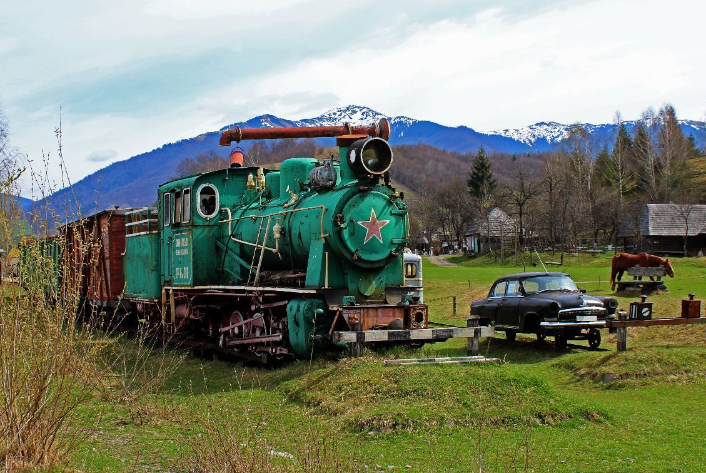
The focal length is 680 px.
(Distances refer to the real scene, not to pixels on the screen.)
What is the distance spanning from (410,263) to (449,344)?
12.6 ft

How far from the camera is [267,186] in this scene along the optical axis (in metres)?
17.9

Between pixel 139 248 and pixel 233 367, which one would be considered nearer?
pixel 233 367

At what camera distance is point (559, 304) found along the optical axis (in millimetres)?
17294

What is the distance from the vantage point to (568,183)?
254ft

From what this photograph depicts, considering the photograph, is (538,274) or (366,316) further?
(538,274)

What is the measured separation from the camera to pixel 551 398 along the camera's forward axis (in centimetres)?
975

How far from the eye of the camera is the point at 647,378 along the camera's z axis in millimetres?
13045

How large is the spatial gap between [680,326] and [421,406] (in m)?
12.2

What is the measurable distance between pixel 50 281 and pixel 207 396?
5.26 metres

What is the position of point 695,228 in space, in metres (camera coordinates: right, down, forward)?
(32.16, -0.79, 63.86)

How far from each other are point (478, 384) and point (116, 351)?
10.4 metres

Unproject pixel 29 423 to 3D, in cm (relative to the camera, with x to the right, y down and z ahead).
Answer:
(-326, 188, 680)

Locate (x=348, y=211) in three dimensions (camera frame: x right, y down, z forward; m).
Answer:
(-0.09, -0.50, 13.48)

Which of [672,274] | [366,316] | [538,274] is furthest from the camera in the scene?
[672,274]

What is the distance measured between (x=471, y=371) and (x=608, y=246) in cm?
6738

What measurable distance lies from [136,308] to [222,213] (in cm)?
572

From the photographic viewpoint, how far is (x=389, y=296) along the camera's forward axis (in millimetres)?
14189

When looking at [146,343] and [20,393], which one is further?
[146,343]

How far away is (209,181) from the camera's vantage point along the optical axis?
17.7 meters

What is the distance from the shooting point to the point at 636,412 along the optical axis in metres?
10.2

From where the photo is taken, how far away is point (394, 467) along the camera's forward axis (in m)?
7.43

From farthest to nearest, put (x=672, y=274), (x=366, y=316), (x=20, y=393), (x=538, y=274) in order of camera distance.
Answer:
(x=672, y=274) → (x=538, y=274) → (x=366, y=316) → (x=20, y=393)
